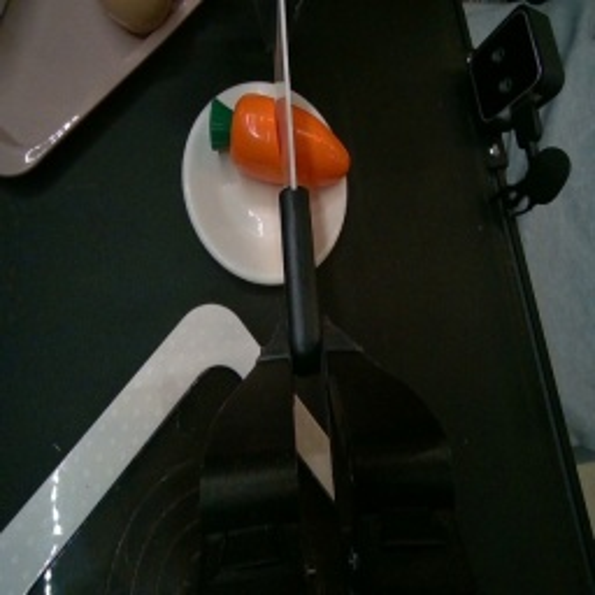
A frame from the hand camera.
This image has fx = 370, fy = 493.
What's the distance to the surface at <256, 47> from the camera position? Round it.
~24 cm
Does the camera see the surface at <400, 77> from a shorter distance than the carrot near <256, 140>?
No
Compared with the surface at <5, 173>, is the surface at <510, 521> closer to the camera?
No
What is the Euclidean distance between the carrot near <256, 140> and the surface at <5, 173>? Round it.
~13 cm
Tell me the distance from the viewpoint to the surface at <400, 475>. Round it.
~7 cm
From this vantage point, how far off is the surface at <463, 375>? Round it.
~23 cm
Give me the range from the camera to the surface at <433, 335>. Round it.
~23 cm
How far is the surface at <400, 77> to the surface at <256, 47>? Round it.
~10 cm
